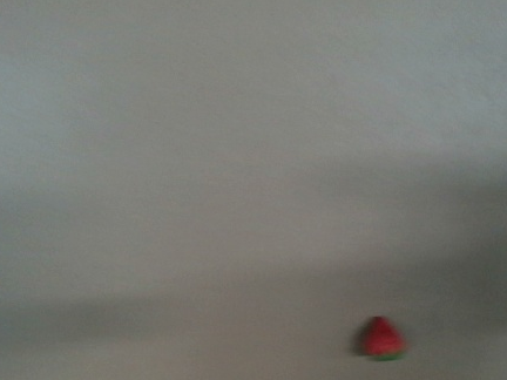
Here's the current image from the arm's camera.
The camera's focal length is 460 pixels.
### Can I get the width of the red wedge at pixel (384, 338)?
1.3 in

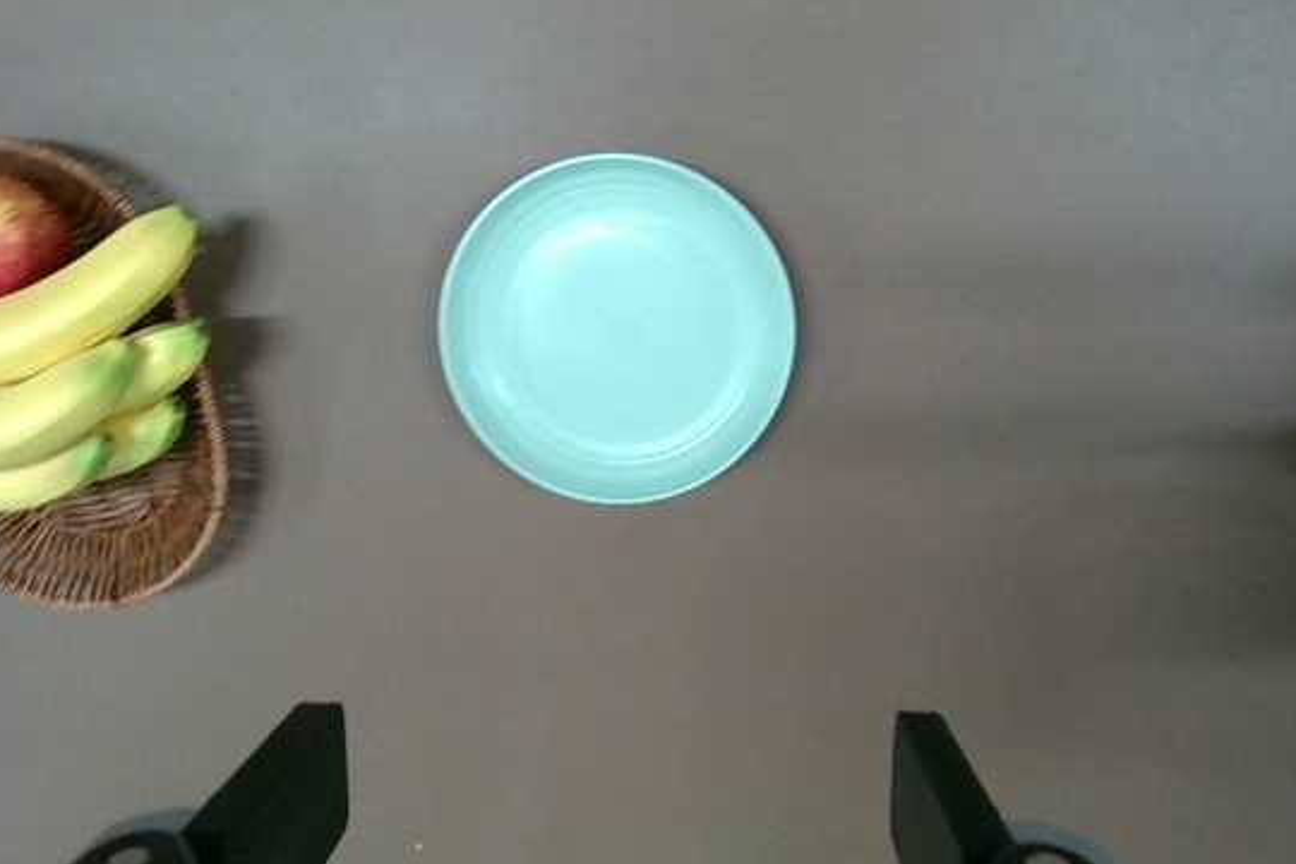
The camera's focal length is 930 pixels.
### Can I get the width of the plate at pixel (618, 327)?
7.9 in

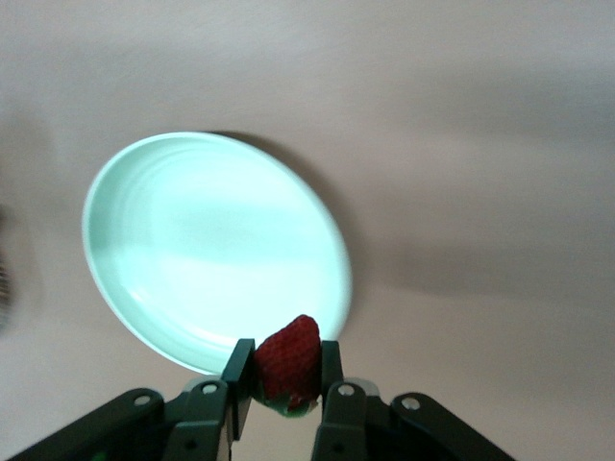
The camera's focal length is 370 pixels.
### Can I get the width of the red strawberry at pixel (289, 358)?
1.0 in

